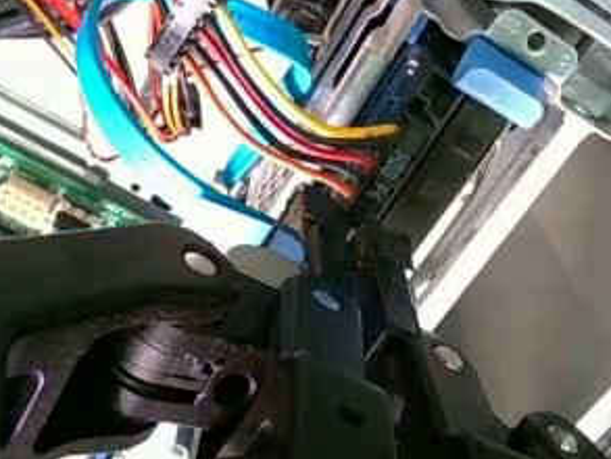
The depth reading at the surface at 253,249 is 13.1 centimeters.
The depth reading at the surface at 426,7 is 16.6 centimeters.
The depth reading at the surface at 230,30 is 14.9 centimeters.
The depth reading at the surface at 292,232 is 15.4 centimeters.
